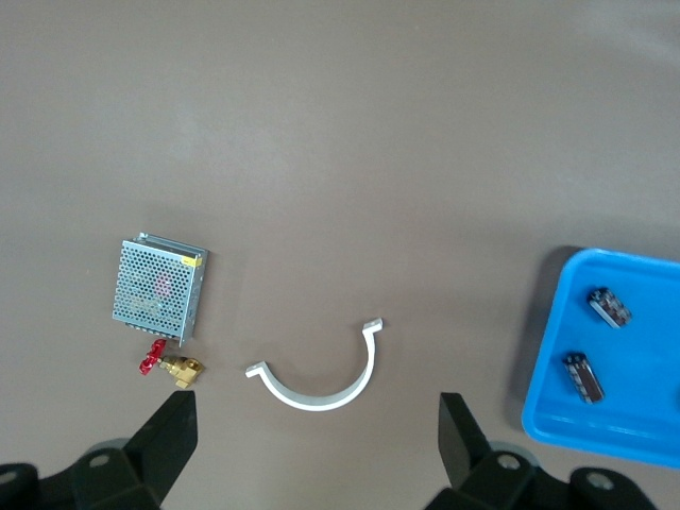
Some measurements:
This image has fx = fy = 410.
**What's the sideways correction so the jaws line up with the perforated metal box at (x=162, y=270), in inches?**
left 8.8

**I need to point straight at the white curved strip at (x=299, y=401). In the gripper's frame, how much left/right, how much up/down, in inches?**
left 2.0, down 6.6

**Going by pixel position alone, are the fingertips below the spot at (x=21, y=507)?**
no

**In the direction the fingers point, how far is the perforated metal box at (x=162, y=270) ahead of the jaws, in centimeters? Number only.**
36.7

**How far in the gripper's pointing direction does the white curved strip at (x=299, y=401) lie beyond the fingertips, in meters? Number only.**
0.391

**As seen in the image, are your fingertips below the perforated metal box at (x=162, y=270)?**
yes

